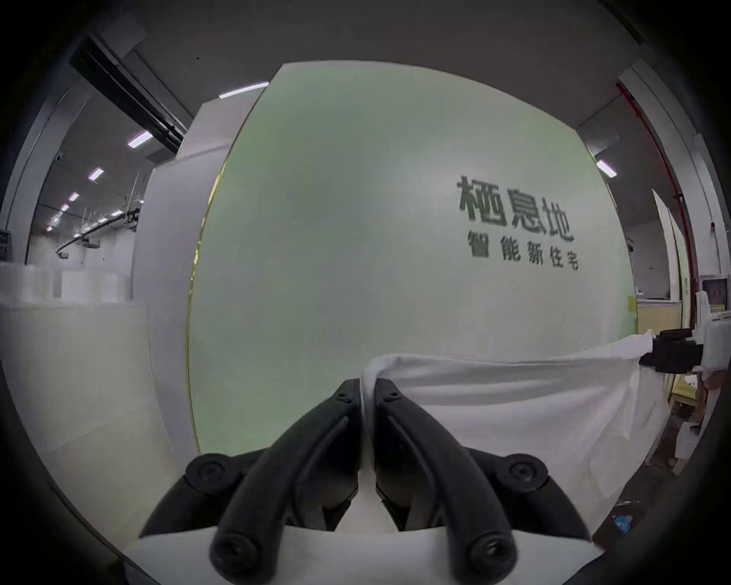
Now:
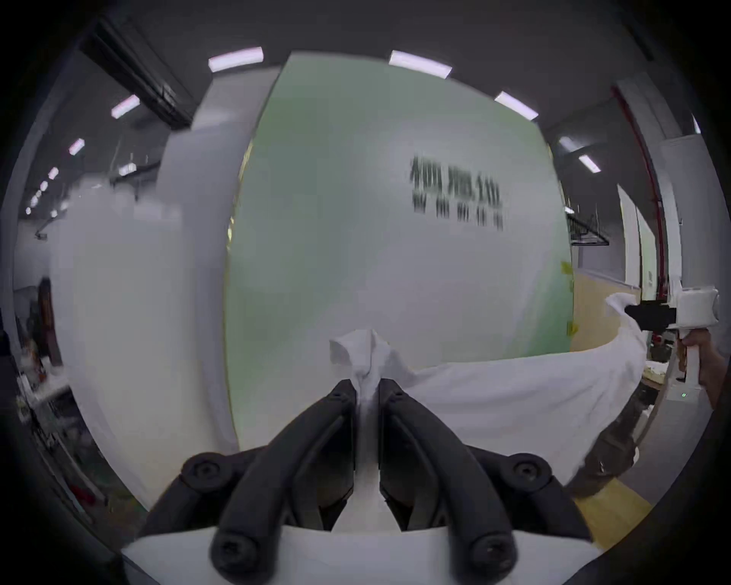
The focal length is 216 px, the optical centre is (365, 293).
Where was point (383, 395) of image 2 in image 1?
on the gripper
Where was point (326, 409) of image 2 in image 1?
on the gripper
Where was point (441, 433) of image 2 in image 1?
on the gripper
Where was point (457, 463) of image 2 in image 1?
on the gripper
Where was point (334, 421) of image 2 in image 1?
on the gripper
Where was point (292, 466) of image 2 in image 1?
on the gripper
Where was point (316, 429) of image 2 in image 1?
on the gripper
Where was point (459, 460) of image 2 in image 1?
on the gripper
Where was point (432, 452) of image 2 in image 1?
on the gripper
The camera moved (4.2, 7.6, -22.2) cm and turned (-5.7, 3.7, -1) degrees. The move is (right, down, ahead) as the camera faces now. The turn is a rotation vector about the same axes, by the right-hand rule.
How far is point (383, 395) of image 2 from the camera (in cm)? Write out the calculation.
Same point in image 1: it moves with the camera, so can't triangulate
Depth ≈ 9.2 cm
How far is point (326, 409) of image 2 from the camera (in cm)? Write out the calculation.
Same point in image 1: it moves with the camera, so can't triangulate
Depth ≈ 8.1 cm
